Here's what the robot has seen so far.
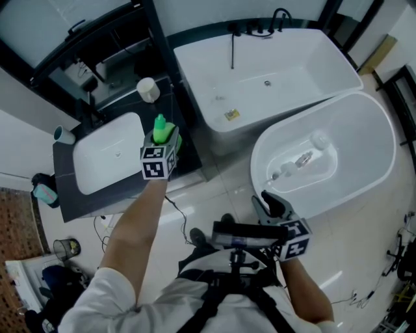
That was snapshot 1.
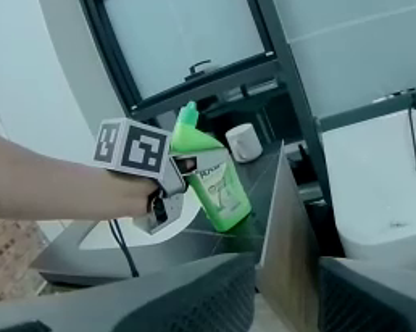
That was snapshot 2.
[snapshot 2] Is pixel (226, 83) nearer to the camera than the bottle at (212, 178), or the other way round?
bottle at (212, 178)
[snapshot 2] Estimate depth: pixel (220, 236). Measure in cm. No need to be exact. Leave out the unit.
46
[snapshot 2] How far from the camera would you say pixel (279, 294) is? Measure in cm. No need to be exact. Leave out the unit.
44
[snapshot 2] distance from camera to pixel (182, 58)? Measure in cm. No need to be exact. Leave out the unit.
124
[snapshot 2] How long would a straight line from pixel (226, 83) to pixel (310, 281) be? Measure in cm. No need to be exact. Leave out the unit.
93
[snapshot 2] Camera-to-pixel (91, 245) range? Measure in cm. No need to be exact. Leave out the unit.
69
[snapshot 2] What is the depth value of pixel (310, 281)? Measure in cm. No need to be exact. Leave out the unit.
64
